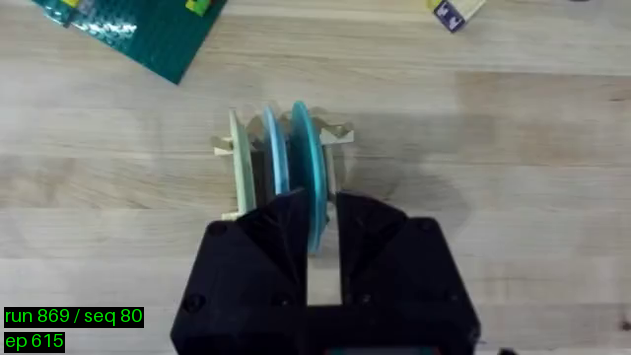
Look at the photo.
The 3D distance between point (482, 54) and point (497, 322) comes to 10 inches.
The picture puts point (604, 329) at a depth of 14 inches.
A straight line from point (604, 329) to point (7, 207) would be 23 inches long.
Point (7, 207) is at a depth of 13 inches.
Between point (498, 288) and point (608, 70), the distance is 10 inches.
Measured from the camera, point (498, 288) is 14 inches away.
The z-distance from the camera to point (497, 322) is 14 inches.
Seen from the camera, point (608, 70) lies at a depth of 14 inches.
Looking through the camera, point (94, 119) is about 13 inches away.
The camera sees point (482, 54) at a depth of 14 inches.
